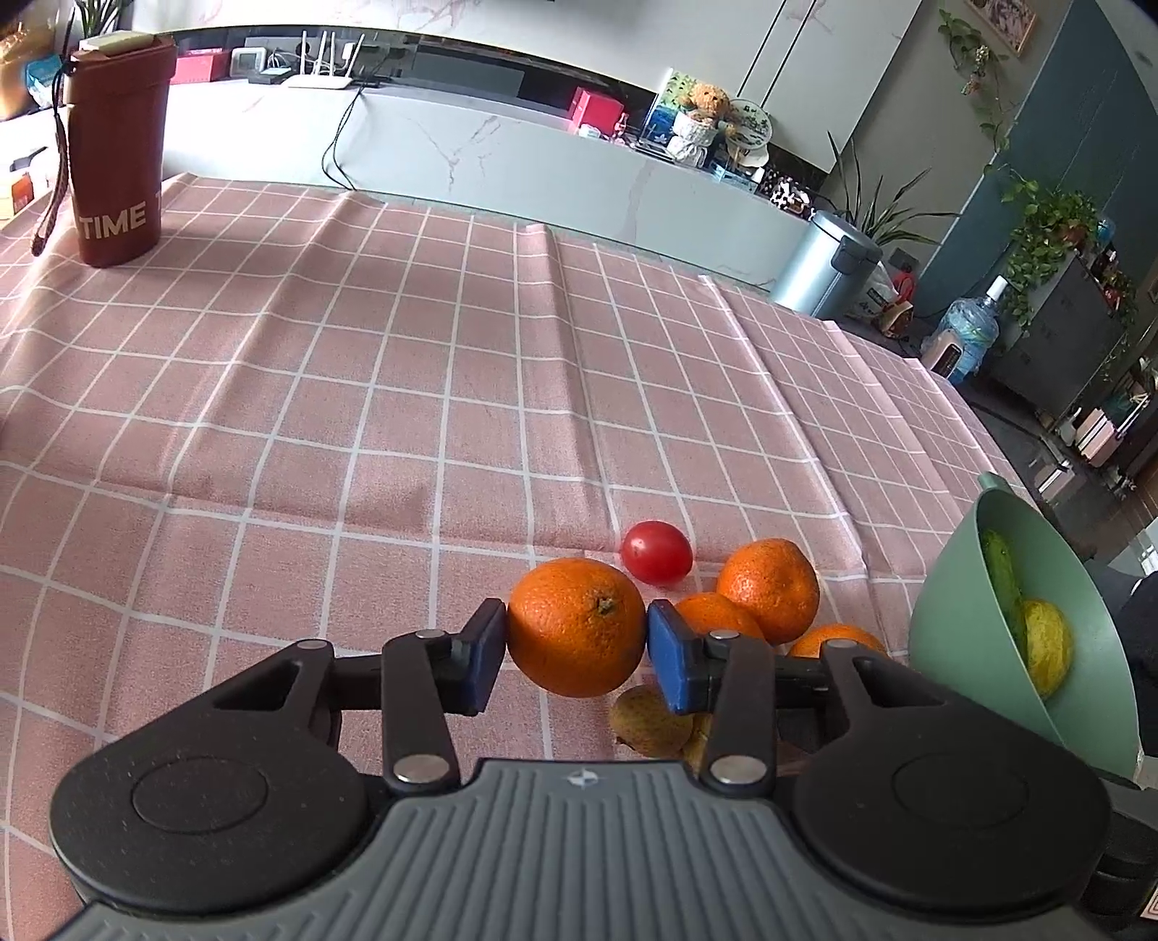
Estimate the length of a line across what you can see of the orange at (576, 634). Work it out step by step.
Physical size ≈ 3.9 cm
Edges: (576, 557), (576, 698)
Size in the image = 698 - 557 = 141 px
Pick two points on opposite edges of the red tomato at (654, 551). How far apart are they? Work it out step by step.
Physical size ≈ 3.1 cm
Edges: (631, 528), (683, 580)
Size in the image = √((683 - 631)² + (580 - 528)²) = 74 px
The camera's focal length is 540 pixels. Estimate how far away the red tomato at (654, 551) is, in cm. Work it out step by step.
Depth = focal length × physical size / size in the image = 540 × 3.1 / 74 = 22.6 cm
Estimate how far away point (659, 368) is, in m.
0.34
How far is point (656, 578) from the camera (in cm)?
21.5
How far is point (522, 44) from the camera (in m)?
1.24
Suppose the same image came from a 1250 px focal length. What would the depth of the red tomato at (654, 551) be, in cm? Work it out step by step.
Depth = focal length × physical size / size in the image = 1250 × 3.1 / 74 = 52.4 cm
